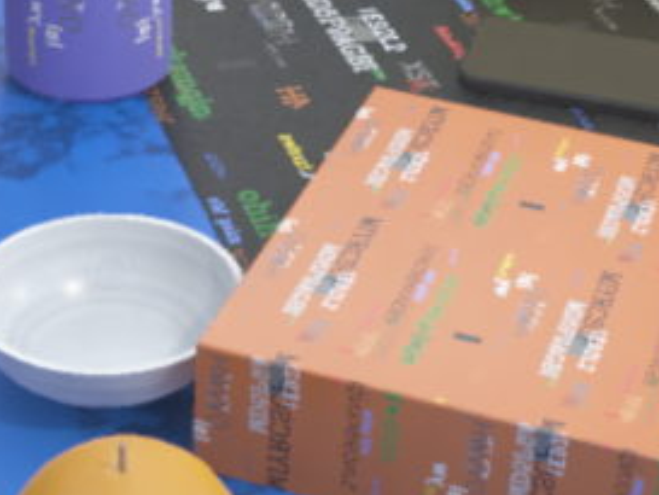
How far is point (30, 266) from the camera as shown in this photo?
2.432 ft

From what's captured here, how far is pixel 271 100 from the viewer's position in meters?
0.903

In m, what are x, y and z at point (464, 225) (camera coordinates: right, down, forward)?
(0.051, -0.008, 0.718)

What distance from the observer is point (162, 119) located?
882mm

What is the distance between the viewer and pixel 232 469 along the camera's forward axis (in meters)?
0.673

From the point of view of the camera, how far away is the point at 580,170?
756 mm

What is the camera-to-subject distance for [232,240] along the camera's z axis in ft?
2.629

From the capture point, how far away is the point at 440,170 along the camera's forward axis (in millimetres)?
750

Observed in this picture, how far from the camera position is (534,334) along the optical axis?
662mm

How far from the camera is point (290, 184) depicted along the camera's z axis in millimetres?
840
